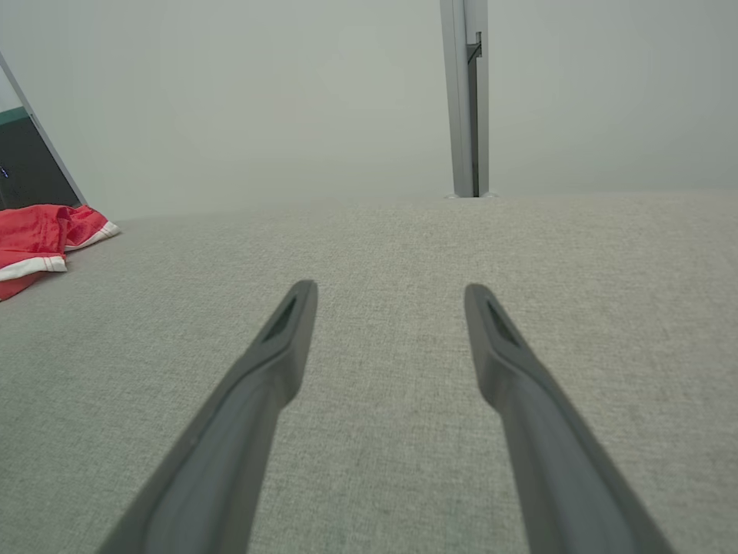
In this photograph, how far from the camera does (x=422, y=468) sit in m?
0.164

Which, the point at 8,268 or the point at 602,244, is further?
the point at 8,268

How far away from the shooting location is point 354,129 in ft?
2.252

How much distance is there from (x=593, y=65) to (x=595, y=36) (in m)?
0.038

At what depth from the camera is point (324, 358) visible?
22.8 cm

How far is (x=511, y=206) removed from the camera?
14.68 inches

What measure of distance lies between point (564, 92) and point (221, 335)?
590 mm

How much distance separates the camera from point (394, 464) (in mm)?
167

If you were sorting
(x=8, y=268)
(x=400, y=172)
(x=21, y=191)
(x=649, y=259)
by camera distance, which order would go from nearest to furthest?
(x=649, y=259) → (x=8, y=268) → (x=400, y=172) → (x=21, y=191)

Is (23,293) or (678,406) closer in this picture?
(678,406)

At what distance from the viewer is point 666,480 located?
13.8cm

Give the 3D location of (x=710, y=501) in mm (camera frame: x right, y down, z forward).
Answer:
(130, 86, 129)

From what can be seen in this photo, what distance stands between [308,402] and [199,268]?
21.2 cm

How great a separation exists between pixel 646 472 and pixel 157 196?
1049mm

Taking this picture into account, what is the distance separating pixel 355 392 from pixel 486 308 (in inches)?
5.02

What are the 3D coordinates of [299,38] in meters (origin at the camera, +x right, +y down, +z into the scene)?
(-0.117, -0.401, 0.628)

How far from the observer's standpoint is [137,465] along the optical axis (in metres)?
0.197

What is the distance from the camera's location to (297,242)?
1.206 feet

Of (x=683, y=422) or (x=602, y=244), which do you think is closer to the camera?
(x=683, y=422)

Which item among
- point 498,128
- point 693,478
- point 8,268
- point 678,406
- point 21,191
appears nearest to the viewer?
point 693,478

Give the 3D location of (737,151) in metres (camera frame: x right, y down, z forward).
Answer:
(0.556, -0.190, 0.508)

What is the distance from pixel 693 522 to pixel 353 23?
69.5 cm

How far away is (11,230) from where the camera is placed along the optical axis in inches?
17.08
